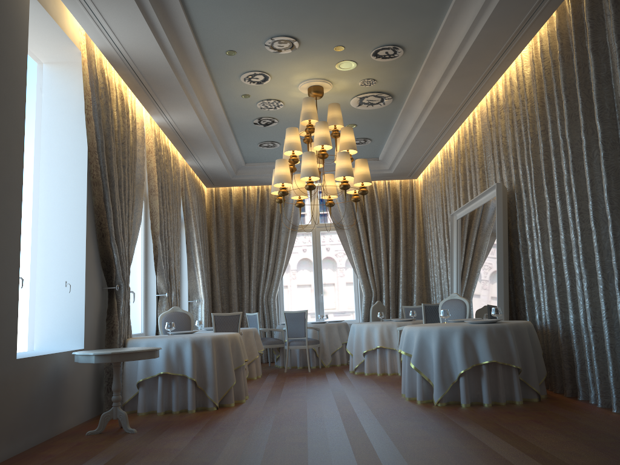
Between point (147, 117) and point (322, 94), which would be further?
point (147, 117)

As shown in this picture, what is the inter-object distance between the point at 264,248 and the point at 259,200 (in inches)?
45.4

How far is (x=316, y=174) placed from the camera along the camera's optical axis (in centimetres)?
695

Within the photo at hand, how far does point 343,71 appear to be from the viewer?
743 centimetres

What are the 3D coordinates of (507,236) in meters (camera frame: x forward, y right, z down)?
(7.01, 2.58, 0.05)

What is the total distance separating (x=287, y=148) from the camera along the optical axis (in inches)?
289

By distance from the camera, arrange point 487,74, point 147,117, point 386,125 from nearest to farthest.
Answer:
point 487,74 < point 147,117 < point 386,125

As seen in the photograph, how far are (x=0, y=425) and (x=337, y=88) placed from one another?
597 centimetres

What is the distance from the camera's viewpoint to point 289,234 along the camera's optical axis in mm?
12366

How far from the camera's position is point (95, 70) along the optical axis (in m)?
6.15

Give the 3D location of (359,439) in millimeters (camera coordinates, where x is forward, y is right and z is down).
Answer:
(4342, 399, 1677)

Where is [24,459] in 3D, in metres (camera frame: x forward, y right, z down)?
(4.19, -2.23, 1.77)

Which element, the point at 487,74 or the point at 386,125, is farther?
the point at 386,125

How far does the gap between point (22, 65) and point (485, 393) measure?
5435 mm

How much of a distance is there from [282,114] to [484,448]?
6367 mm

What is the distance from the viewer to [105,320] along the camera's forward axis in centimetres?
644

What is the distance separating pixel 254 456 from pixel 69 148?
411cm

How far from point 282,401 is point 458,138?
564 cm

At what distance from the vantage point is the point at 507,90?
731 centimetres

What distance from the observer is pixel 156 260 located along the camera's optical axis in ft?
28.2

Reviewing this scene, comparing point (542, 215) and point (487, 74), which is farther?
point (487, 74)

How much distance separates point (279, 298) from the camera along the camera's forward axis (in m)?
12.6

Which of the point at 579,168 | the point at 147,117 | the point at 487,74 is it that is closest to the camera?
the point at 579,168
